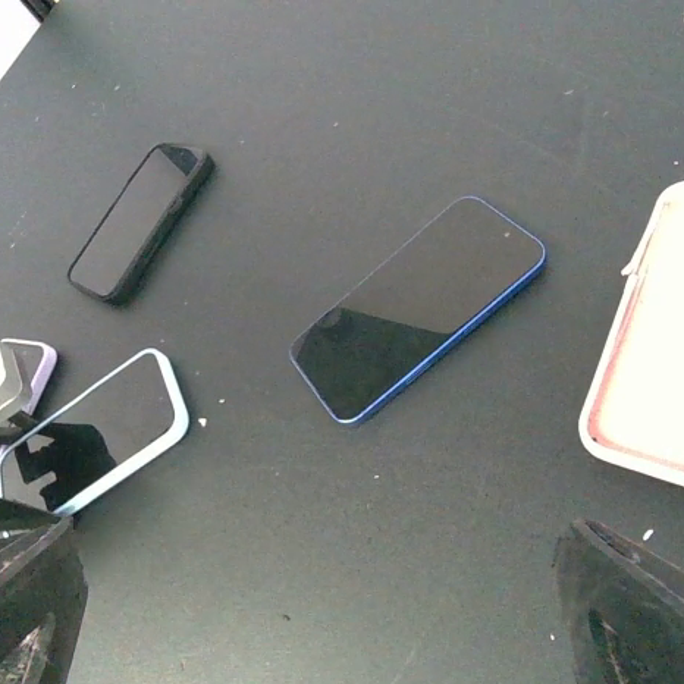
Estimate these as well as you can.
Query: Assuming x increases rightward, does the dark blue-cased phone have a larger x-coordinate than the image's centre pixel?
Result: Yes.
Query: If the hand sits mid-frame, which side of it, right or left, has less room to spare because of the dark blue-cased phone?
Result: Right.
